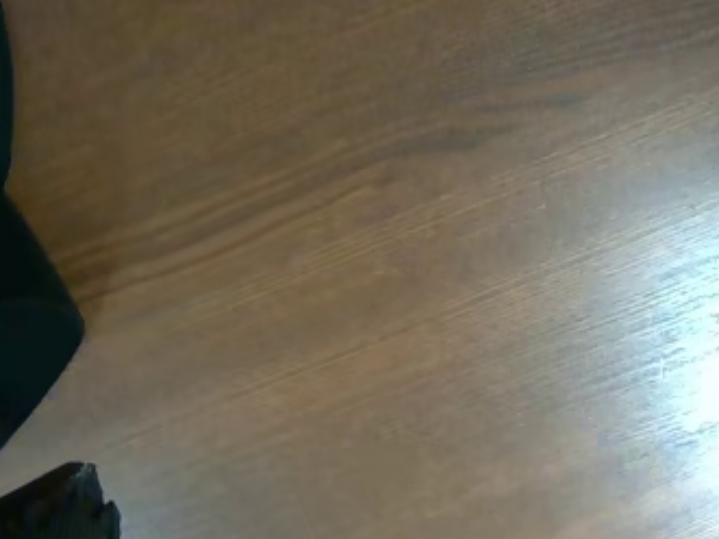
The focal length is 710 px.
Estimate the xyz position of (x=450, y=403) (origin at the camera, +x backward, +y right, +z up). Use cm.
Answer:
(-37.0, 4.9, -7.0)

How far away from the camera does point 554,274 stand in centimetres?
34.6

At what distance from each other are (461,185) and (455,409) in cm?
12.0

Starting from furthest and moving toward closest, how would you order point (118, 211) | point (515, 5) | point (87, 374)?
point (87, 374) > point (118, 211) > point (515, 5)

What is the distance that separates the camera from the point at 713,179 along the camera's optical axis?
329 mm

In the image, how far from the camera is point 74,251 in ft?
1.15

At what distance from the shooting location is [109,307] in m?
0.36

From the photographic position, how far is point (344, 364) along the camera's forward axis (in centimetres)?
36.4

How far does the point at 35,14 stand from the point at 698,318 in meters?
0.35

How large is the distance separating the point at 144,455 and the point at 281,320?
0.344ft

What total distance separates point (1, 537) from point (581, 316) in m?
0.31

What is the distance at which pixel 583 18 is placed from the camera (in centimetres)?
30.9

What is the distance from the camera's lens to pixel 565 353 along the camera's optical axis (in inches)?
14.14

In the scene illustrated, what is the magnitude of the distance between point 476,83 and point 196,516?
270mm

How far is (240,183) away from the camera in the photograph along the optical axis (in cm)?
33.7

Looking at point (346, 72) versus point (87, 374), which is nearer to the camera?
point (346, 72)

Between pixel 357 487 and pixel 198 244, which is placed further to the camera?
pixel 357 487

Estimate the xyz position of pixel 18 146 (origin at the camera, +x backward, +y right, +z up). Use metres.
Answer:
(-0.336, -0.154, 0.056)

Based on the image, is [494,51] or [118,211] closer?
[494,51]

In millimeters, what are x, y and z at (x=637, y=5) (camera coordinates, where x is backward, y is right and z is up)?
(-306, 127, 121)

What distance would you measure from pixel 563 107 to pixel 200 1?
0.17 metres

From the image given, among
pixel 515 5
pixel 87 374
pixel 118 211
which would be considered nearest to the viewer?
pixel 515 5

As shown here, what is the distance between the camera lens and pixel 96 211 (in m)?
0.34
